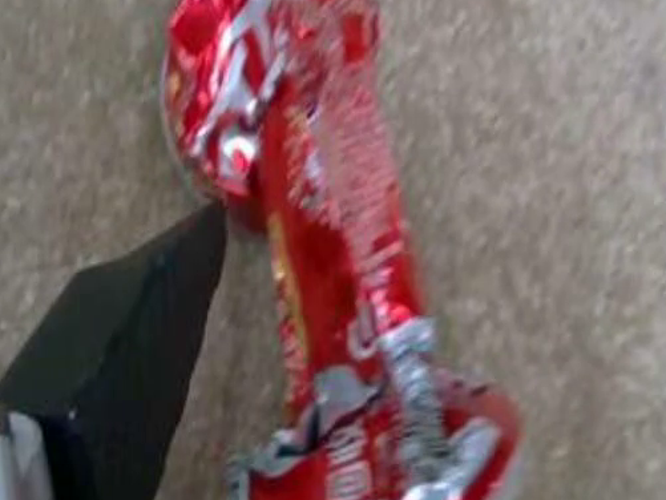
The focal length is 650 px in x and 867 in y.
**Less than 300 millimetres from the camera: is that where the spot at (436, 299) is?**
yes

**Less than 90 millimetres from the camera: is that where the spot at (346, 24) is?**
no

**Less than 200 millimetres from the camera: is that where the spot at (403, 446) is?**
yes

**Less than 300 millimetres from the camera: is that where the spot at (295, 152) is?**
yes

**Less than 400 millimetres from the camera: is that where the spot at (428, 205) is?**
yes

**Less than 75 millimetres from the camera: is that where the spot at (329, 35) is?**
no

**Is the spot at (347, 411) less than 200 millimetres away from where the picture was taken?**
yes

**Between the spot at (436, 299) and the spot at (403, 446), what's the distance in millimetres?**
74 millimetres

